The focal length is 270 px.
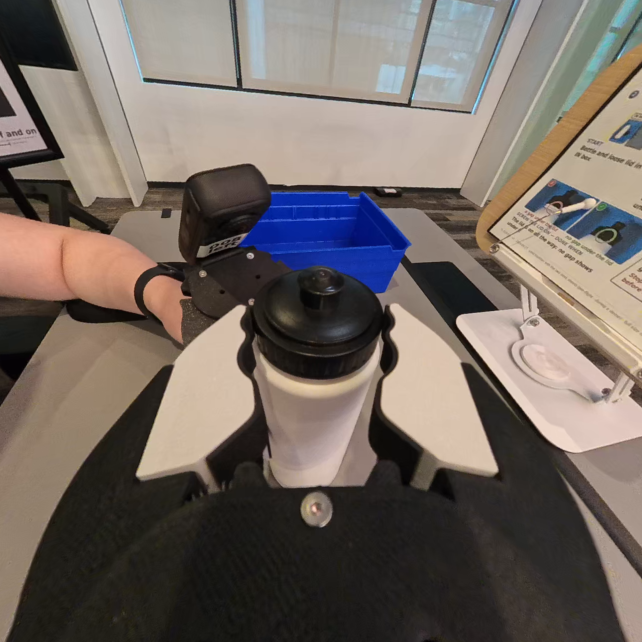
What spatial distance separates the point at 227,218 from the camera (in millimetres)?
147

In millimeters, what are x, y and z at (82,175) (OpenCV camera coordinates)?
(-1867, -1141, 2111)

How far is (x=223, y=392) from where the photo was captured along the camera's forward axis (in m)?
0.080

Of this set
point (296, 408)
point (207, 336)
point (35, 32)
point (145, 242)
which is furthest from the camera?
point (35, 32)

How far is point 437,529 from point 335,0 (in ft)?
10.234

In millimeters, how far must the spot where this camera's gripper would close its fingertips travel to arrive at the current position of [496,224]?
342

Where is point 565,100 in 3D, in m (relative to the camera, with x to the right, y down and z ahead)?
(2.185, -1.969, 2.409)

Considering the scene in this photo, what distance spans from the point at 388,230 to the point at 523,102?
3.189m

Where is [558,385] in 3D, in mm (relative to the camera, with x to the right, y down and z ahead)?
(320, 86, 364)

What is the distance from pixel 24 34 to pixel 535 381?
1635mm

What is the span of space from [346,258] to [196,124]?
2.650m

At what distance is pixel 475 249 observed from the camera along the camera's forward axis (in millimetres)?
2233

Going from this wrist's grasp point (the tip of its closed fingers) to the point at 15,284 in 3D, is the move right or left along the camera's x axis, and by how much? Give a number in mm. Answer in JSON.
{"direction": "left", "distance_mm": 366}

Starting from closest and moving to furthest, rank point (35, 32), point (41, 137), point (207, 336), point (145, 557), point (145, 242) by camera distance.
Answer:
point (145, 557) → point (207, 336) → point (145, 242) → point (41, 137) → point (35, 32)

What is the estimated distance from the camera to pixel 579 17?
2.010 m

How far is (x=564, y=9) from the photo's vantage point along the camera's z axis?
207.5 cm

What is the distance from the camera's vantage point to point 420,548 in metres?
0.045

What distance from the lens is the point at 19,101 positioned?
599mm

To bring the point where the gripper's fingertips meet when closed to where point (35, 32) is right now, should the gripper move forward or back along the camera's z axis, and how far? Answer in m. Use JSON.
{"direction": "forward", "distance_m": 0.700}

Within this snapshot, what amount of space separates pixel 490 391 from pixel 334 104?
3.020 metres

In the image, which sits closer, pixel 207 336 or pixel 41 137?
pixel 207 336

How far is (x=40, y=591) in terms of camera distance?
0.044m

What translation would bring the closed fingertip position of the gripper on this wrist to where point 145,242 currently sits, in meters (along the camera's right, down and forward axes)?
(-0.347, -0.150, 0.390)

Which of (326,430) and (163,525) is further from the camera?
(326,430)

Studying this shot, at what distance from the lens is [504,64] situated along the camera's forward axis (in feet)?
8.075

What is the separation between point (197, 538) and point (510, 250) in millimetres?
408

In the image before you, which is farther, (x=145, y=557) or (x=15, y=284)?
(x=15, y=284)
